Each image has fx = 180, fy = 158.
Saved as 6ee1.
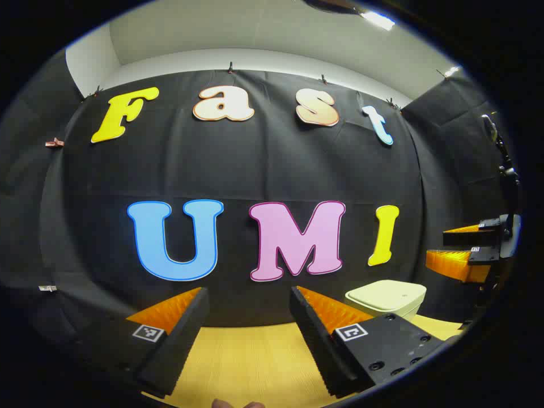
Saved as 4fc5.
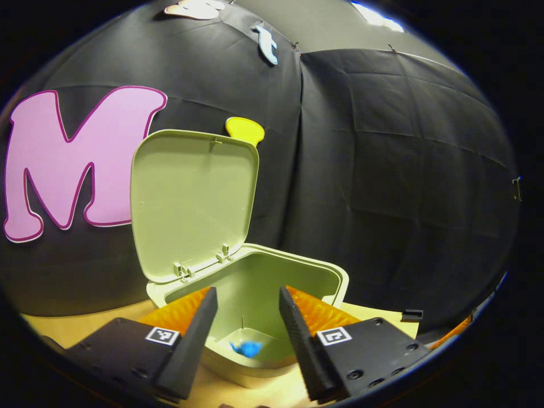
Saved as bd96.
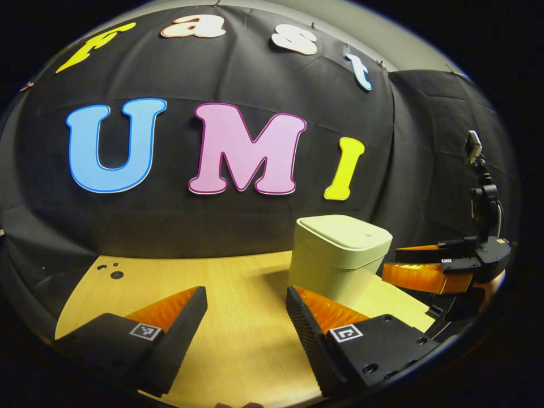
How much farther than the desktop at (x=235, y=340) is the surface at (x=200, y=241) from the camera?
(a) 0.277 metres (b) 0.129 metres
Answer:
a
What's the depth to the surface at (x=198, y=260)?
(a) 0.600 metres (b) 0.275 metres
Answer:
a
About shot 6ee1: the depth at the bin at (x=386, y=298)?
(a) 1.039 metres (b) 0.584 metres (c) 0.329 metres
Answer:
c
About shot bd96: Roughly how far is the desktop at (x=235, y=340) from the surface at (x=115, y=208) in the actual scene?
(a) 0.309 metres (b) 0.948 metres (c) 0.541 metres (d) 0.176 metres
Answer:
c
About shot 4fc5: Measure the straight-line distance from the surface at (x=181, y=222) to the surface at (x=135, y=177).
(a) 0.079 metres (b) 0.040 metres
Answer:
a
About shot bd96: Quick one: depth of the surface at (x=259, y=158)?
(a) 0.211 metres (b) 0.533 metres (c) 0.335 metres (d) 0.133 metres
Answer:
b
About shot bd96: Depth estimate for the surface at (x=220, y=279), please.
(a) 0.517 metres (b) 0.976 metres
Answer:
a
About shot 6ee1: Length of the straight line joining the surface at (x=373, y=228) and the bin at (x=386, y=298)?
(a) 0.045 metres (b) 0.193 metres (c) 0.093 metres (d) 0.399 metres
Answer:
d
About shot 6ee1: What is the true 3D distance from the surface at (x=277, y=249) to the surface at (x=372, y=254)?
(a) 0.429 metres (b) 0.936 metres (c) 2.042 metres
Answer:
a
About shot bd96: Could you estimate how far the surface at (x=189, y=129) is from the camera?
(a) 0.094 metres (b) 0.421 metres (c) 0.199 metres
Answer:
b
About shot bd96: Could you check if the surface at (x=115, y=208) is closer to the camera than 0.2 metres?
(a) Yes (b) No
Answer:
b
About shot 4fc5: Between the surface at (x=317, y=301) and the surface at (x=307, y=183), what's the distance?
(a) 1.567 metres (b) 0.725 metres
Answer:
b
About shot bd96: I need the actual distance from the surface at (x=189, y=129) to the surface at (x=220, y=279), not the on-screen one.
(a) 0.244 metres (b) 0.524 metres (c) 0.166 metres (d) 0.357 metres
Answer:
b
